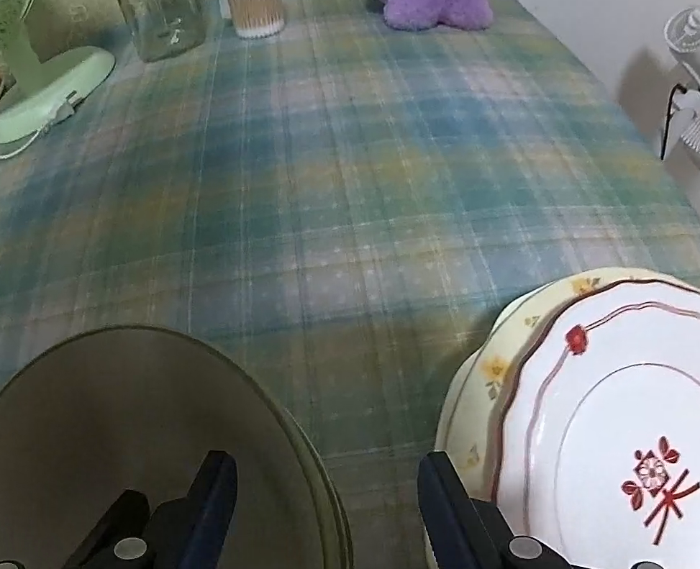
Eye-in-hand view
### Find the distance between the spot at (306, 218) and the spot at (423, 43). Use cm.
26 centimetres

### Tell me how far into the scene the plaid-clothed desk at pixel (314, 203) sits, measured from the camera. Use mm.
269 millimetres

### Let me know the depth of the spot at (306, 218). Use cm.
26 centimetres

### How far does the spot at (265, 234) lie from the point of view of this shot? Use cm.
26 centimetres

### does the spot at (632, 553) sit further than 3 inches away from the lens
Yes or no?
Yes

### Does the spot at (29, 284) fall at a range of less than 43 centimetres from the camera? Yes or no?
Yes

